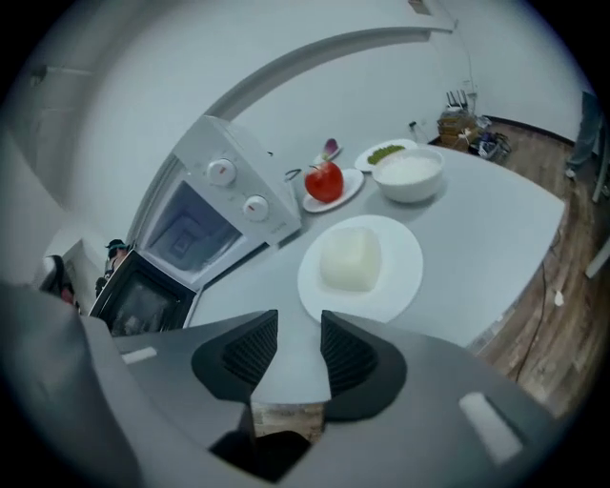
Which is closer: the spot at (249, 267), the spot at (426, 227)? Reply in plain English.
Looking at the spot at (249, 267) and the spot at (426, 227), the camera sits closer to the spot at (426, 227).

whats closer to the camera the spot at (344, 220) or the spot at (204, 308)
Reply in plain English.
For the spot at (344, 220) versus the spot at (204, 308), closer to the camera is the spot at (344, 220).

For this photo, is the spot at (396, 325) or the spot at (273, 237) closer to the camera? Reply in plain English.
Between the spot at (273, 237) and the spot at (396, 325), the nearer to the camera turns out to be the spot at (396, 325).

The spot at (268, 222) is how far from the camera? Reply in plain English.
The distance from the camera to the spot at (268, 222) is 25.3 centimetres.

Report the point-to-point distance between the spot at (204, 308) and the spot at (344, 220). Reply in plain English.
The segment joining the spot at (204, 308) and the spot at (344, 220) has a length of 42.5 centimetres.

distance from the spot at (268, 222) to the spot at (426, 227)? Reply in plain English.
The distance separating the spot at (268, 222) and the spot at (426, 227) is roughly 24.1 centimetres.

